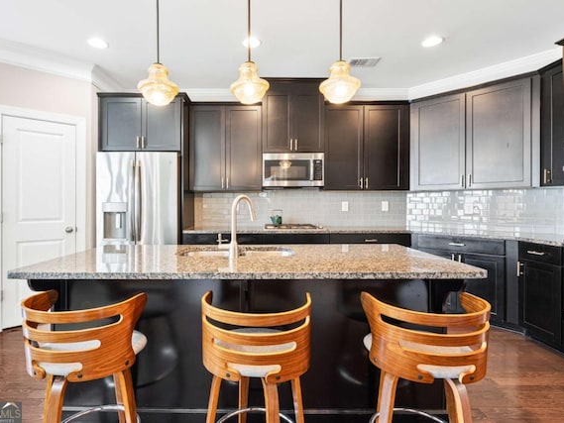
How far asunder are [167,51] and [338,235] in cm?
252

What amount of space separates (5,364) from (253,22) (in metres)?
3.20

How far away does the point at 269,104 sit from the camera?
12.3ft

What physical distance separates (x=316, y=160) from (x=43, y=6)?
275 cm

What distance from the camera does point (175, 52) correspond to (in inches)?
123

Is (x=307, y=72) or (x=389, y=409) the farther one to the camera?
(x=307, y=72)

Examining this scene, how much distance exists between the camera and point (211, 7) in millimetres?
2446

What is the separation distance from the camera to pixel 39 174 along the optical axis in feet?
10.6

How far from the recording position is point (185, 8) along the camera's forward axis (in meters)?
2.45

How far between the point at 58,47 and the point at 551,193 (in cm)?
496

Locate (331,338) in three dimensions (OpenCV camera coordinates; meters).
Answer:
(0.25, 0.65, 1.69)

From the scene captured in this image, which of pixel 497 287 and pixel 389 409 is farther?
pixel 497 287

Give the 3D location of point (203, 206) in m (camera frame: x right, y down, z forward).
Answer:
(-0.99, -0.06, 4.14)

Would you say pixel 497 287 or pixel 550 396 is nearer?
pixel 550 396

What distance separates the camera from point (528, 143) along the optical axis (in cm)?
317

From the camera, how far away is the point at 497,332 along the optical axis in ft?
10.2

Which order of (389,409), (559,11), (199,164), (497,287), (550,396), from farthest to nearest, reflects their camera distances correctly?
(199,164), (497,287), (559,11), (550,396), (389,409)

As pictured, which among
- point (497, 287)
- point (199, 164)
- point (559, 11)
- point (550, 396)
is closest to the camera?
point (550, 396)

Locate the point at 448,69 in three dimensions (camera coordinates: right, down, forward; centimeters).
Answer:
(179, -153, 359)

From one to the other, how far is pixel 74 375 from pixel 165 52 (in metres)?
2.88

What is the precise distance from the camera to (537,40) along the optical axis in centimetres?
298

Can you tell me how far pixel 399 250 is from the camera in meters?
2.10

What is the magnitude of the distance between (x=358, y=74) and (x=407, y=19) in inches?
42.0
